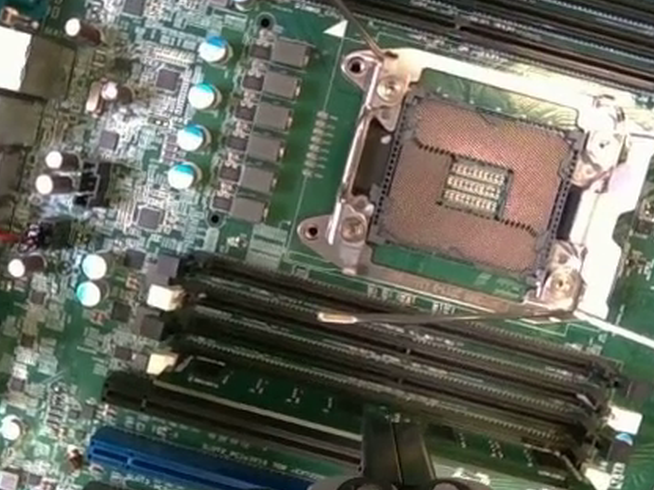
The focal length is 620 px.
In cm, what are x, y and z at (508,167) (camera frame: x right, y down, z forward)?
(5.9, -2.5, 19.9)

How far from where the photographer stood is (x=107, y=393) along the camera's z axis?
0.206m

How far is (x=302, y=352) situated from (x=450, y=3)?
0.402 ft

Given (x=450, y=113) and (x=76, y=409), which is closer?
(x=450, y=113)

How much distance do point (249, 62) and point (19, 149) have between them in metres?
0.082

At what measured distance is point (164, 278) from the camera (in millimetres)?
204

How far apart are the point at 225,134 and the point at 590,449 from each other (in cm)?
15.6

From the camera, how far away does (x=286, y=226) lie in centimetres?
20.7

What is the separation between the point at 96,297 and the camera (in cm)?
20.4

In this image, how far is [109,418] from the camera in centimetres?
21.9

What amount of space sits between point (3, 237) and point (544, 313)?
6.57 inches

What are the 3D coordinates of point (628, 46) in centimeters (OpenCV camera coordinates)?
(9.6, -6.3, 19.0)

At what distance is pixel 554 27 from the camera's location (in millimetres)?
190

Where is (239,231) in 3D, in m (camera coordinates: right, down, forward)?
(-0.029, -0.005, 0.208)

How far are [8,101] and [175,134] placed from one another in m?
0.050

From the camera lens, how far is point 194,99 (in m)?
0.194

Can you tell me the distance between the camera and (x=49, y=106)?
0.672ft

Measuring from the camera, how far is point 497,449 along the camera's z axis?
0.650 ft

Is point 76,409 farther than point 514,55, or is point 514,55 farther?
point 76,409

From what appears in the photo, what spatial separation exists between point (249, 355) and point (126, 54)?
0.108 metres
